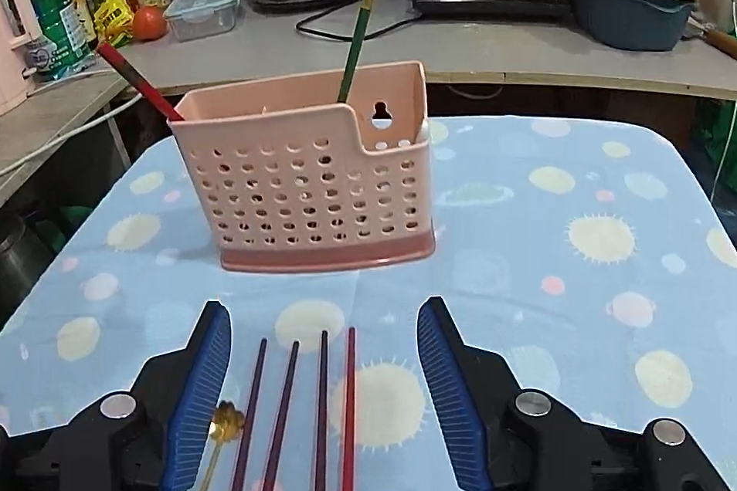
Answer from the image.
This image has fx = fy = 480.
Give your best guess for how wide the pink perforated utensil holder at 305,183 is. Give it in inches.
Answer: 7.0 in
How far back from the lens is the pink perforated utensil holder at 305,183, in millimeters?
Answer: 346 mm
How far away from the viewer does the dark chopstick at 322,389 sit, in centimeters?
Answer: 30.1 cm
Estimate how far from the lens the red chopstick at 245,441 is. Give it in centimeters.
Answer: 27.4 cm
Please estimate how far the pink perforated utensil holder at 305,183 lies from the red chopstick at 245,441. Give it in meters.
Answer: 0.184 m
